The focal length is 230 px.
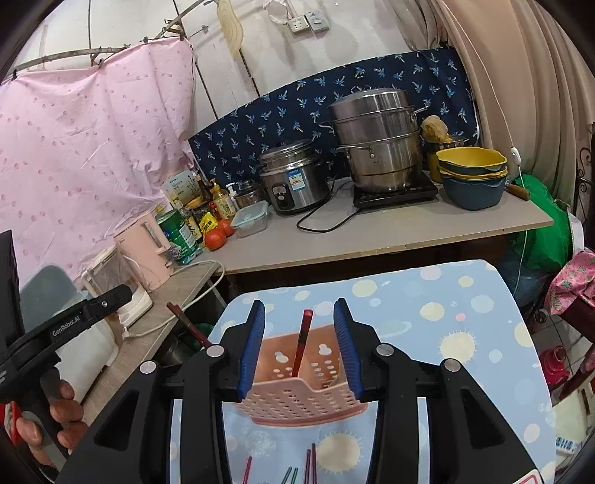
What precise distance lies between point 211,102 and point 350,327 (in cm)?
139.4

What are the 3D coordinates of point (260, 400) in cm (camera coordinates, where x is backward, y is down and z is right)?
(-23.3, 18.1, -4.7)

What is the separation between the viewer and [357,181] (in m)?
0.726

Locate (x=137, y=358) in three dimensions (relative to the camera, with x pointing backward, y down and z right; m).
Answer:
(-0.409, 0.261, -0.390)

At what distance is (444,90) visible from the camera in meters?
0.625

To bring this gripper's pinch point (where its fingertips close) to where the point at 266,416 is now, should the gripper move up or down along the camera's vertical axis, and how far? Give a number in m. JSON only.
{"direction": "down", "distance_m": 0.203}

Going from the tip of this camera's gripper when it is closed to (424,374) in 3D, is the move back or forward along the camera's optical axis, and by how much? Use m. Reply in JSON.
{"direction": "back", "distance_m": 0.067}

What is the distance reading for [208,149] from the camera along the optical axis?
1.122 m

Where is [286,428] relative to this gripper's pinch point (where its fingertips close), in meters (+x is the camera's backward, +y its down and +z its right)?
(-0.143, 0.232, -0.020)

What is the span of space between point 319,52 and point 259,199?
2.655 ft

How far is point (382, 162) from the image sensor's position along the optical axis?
61.5 cm

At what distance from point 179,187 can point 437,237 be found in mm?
1156

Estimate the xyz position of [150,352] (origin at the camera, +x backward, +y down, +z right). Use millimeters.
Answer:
(-426, 242, -354)

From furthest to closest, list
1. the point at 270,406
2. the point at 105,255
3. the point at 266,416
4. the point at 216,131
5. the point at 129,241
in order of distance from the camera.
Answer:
the point at 216,131 > the point at 129,241 > the point at 105,255 > the point at 266,416 > the point at 270,406

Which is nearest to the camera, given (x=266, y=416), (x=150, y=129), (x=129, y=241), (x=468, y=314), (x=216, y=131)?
(x=266, y=416)

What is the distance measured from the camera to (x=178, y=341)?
0.639 metres

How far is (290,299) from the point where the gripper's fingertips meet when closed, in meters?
0.423

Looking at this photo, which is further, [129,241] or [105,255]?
[129,241]

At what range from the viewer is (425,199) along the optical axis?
65.5cm

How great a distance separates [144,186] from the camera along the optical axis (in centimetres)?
87.3

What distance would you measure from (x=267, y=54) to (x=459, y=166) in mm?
1038

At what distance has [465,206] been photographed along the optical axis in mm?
528

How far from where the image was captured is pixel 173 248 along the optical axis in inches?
31.98

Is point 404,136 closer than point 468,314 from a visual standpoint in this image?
No

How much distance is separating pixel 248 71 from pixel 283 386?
131.0 centimetres

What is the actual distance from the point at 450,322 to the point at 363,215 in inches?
17.87

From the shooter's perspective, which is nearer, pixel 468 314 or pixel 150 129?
pixel 468 314
